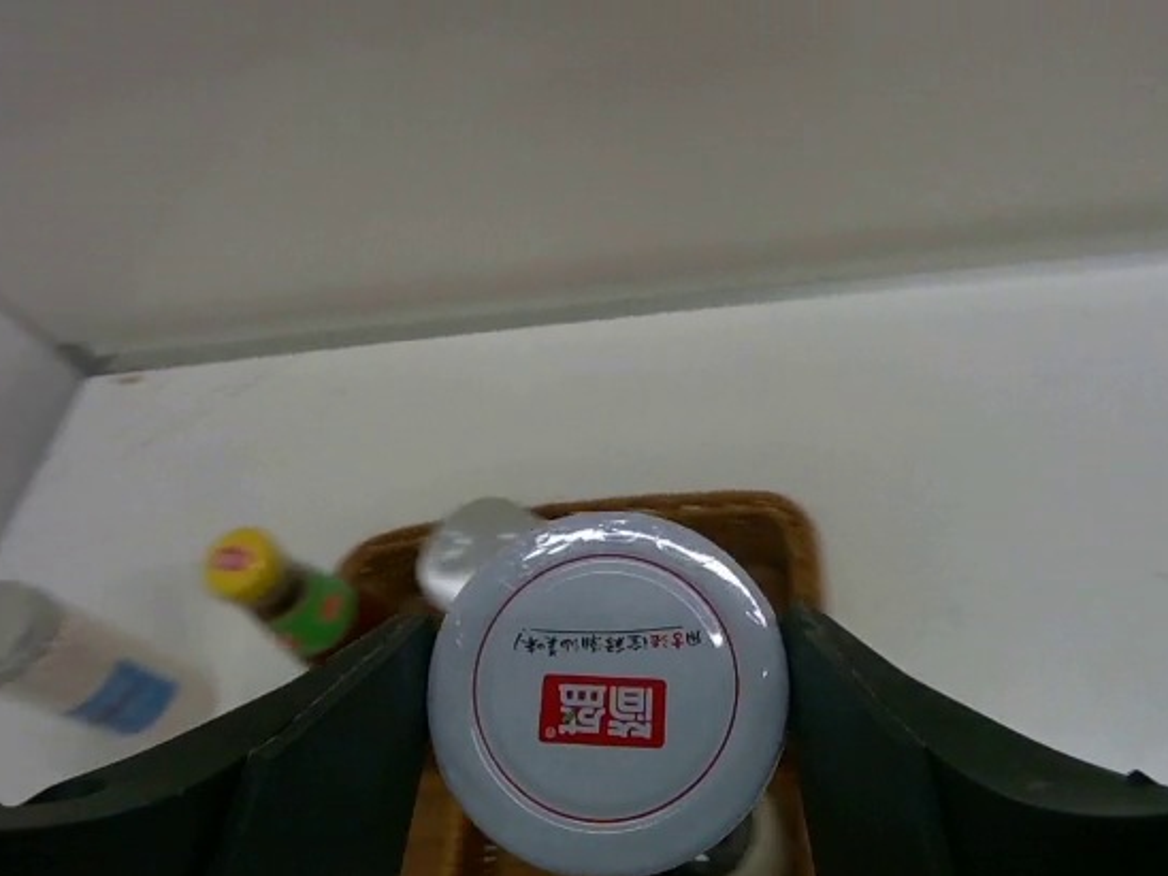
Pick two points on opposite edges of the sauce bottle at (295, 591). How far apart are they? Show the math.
Real size ≈ 3.3 cm
Endpoints: (271, 632), (309, 568)
Size in pixels = √((309 - 271)² + (632 - 568)²) = 74 px
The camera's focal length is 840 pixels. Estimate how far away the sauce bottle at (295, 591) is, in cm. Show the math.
Distance = focal length · real size / size in pixels = 840 · 3.3 / 74 = 37.5 cm
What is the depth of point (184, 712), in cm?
54.0
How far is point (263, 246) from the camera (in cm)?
66.4
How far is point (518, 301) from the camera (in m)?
0.680
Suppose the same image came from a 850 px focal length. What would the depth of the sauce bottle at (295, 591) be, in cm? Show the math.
Distance = focal length · real size / size in pixels = 850 · 3.3 / 74 = 37.9 cm
